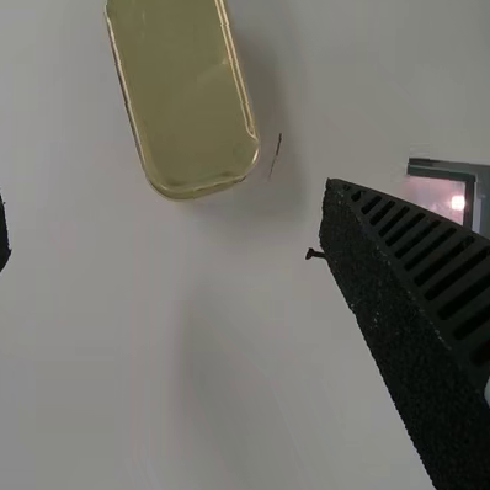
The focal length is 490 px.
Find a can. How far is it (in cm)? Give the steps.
Location: (182, 79)
Edges: (124, 94), (239, 65)
Span in the image = √((239 - 124)² + (94 - 65)²) = 119 px
Physical span ≈ 5.0 cm
Depth = focal length × physical span / span in the image = 490 × 5.0 / 119 = 20.6 cm
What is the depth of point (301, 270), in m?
0.25
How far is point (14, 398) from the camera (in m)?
0.25
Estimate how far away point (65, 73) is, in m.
0.25
